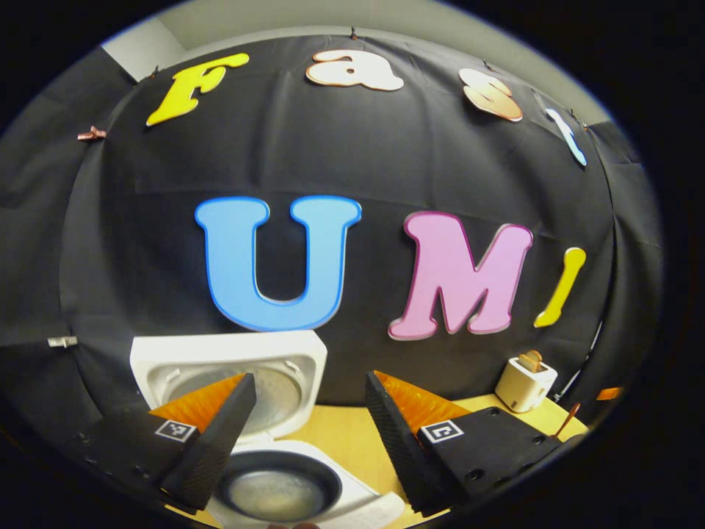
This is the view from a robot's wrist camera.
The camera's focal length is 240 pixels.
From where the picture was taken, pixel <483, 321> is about 53.5 centimeters away.
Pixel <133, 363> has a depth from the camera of 13.9 centimeters.
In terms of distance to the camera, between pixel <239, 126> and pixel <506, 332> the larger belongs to pixel <506, 332>.
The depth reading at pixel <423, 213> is 45.9 centimeters.
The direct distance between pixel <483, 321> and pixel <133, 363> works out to 69.1 centimeters.
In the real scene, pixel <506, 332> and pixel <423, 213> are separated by 46.2 centimeters, point to point.
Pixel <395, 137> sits 43.9 centimeters from the camera.
